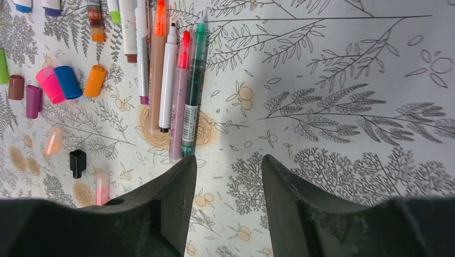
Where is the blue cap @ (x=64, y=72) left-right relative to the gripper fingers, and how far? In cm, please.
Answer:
left 16.2 centimetres
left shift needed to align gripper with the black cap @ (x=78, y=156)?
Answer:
yes
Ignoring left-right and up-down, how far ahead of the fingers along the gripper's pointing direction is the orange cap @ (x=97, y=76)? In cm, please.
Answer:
9.2 centimetres
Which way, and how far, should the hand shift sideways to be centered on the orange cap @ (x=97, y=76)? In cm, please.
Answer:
left 12.1 centimetres
